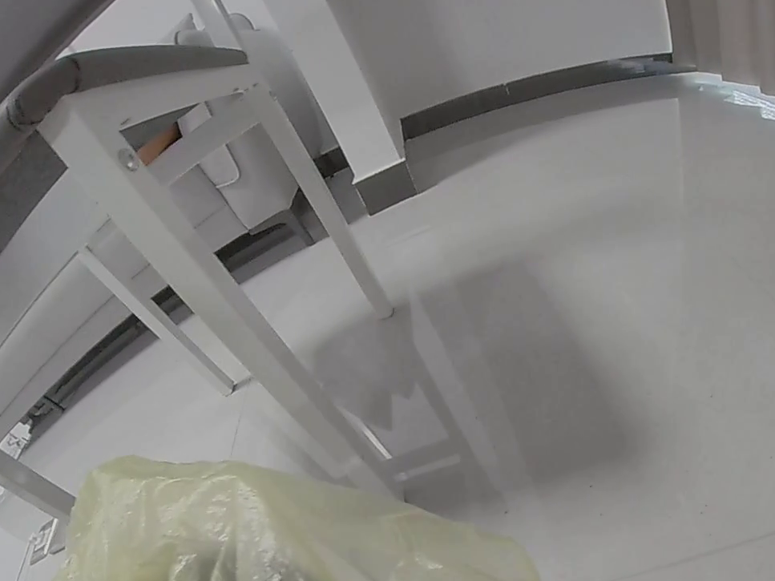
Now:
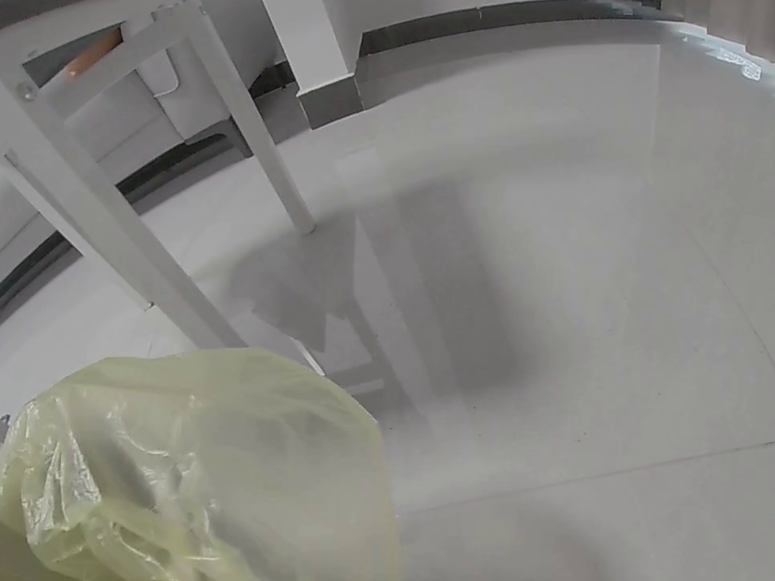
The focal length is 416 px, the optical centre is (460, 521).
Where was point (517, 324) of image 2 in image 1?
[619, 398]
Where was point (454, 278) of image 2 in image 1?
[546, 356]
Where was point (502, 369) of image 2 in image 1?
[613, 445]
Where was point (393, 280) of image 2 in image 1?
[483, 361]
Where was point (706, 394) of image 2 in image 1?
out of view
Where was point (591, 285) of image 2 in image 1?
[683, 353]
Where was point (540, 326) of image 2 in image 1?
[642, 399]
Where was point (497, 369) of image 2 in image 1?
[607, 446]
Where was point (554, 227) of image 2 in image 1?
[634, 297]
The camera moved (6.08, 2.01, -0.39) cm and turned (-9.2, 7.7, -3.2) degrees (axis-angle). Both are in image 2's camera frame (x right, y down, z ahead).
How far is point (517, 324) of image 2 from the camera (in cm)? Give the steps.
Match in image 1: (619, 398)
Lens distortion: too large to triangulate
Estimated depth ≈ 41.1 cm
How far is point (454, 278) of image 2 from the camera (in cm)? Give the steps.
Match in image 1: (546, 356)
Lens distortion: too large to triangulate
Estimated depth ≈ 45.2 cm
